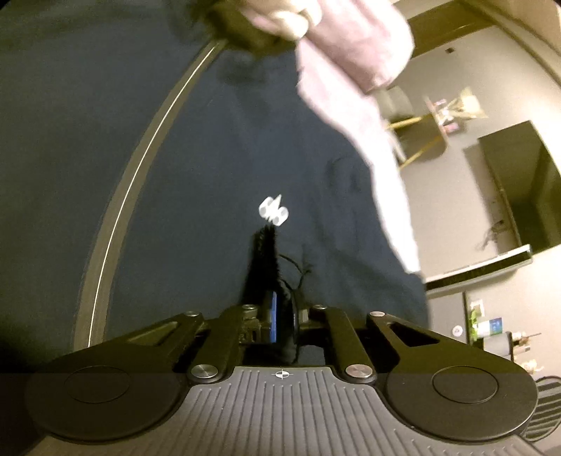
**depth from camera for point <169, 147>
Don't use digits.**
one hundred fifty-one millimetres

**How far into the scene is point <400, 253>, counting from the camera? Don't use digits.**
four hundred forty-four millimetres

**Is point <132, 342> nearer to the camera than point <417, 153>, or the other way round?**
point <132, 342>

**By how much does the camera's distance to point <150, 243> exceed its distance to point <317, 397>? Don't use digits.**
seventy-six millimetres

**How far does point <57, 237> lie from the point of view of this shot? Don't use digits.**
eighty-eight millimetres

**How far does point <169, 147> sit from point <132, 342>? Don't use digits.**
one hundred twenty-five millimetres

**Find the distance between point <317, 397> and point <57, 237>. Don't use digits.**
one hundred twenty-four millimetres

